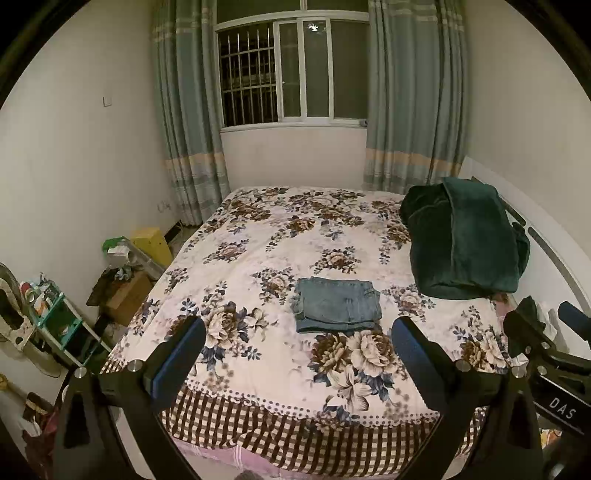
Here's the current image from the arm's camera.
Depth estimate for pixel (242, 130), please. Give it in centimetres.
187.6 centimetres.
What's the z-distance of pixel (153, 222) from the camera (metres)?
2.023 metres.
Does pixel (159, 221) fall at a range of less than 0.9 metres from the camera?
No.
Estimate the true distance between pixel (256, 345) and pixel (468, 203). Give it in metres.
1.203 metres.
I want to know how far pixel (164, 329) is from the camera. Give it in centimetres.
79.6 centimetres.
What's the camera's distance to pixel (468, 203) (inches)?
35.9 inches.
